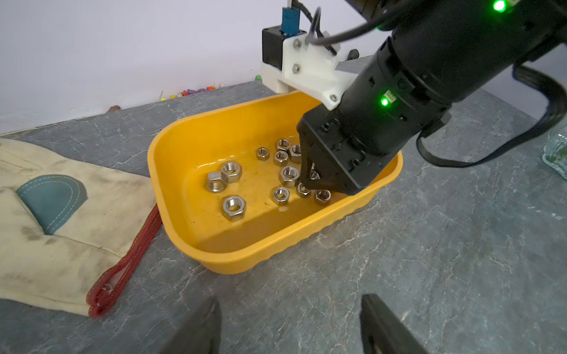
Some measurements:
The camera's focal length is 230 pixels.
How far from the camera would you say the dark grey marble-veined tabletop at pixel [452, 258] is (mm)? Reply in plain English. Not visible? Then just say "n/a". 248 millimeters or so.
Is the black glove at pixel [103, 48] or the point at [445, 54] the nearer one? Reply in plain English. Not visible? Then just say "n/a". n/a
So how far away from us is the point at [373, 200] in this picture (mm)? Reply in plain English. Estimated at 289 millimeters.
need distance the point at [500, 137] to the point at [120, 246]
I need it in mm. Reply in plain English. Best guess: 584 millimeters.
